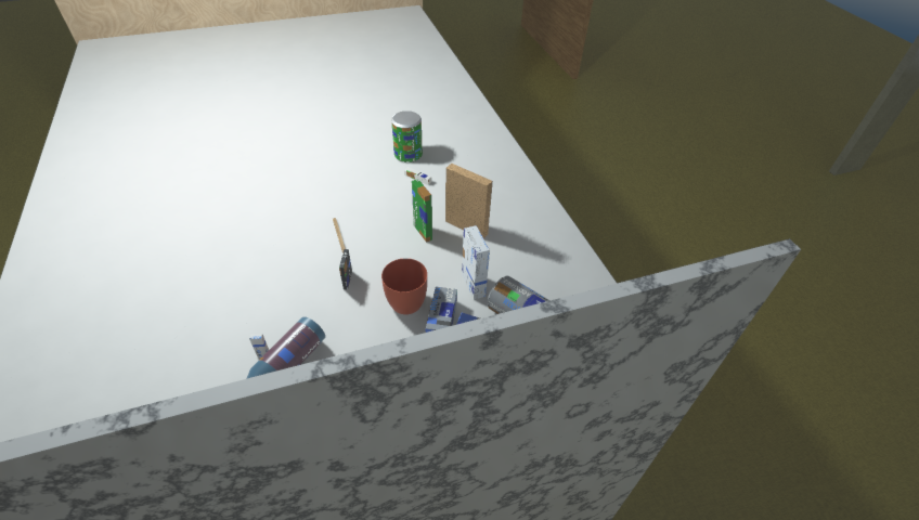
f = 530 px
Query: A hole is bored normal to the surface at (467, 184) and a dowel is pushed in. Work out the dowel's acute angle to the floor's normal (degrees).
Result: 89°
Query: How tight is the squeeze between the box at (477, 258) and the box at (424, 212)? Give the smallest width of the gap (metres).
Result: 0.120 metres
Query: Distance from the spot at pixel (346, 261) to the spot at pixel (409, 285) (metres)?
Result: 0.132 metres
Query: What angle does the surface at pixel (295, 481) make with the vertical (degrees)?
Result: 0°
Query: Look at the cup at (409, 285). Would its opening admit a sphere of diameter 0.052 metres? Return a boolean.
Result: true
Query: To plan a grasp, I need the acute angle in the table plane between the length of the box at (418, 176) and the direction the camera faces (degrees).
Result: 60°
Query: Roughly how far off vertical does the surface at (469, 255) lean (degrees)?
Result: 0°
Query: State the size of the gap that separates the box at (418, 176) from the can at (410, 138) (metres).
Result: 0.037 metres
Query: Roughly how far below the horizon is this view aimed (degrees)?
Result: 46°
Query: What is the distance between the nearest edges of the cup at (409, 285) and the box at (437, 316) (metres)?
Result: 0.014 metres
